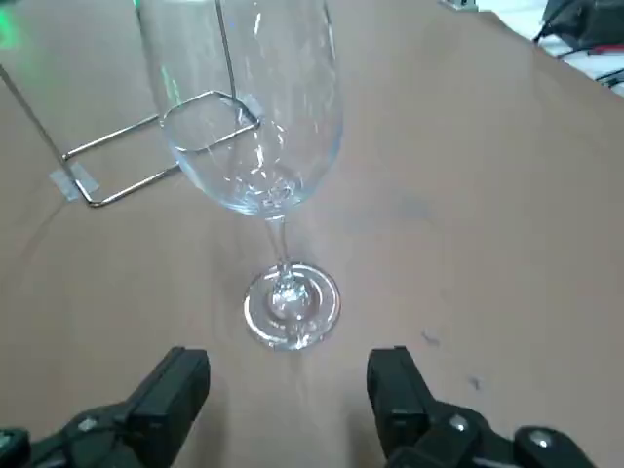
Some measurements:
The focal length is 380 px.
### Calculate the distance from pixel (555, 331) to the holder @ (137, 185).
37.3 centimetres

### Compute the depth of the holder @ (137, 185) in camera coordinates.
37.3 centimetres

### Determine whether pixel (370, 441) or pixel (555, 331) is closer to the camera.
Pixel (370, 441)

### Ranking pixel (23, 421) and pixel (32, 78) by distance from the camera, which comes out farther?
Pixel (32, 78)

